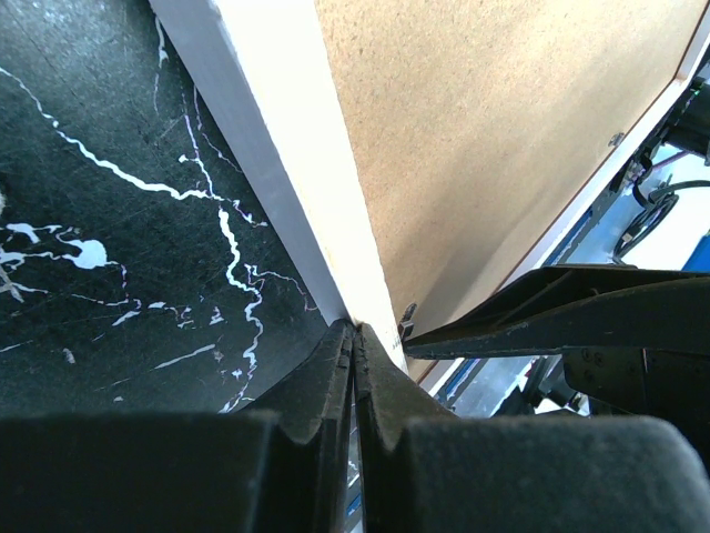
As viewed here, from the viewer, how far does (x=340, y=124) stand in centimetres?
9.7

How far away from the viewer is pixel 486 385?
58.1 centimetres

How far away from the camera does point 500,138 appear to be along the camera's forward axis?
0.18 m

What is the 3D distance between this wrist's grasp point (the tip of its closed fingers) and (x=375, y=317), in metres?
0.009

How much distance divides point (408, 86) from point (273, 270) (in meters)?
0.06

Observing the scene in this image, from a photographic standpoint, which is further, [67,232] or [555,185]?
[555,185]

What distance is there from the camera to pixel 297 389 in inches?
3.50

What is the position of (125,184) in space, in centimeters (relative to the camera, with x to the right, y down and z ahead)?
(-4.1, -1.5, 8.6)

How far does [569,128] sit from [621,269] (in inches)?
3.35

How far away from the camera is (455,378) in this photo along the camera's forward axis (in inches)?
16.05

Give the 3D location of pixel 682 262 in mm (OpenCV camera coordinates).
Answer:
(1635, -19, 2355)

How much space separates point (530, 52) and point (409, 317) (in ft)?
0.36

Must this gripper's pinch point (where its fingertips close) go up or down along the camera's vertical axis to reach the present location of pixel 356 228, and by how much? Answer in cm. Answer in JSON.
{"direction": "up", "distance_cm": 2.9}

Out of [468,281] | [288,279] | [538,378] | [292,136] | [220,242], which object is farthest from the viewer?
[538,378]

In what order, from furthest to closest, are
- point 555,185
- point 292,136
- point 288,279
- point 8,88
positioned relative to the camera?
point 555,185
point 288,279
point 292,136
point 8,88

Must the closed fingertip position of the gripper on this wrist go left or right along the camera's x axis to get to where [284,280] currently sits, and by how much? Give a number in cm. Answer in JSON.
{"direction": "left", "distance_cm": 1.9}

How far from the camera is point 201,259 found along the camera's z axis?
0.11 m

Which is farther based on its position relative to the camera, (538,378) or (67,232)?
(538,378)

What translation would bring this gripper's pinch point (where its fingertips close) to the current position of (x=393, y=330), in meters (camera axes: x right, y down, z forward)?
(0.015, 0.003, 0.021)

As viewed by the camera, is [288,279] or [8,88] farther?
[288,279]

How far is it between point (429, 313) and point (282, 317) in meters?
0.10

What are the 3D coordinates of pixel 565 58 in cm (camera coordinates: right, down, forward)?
(8.1, -8.0, 18.4)

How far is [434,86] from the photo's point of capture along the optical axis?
4.94 inches

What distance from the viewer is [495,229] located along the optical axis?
0.23 metres

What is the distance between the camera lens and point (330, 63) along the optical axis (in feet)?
0.31

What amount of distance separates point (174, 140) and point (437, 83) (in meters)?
0.07

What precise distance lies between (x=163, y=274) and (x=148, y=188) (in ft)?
0.07
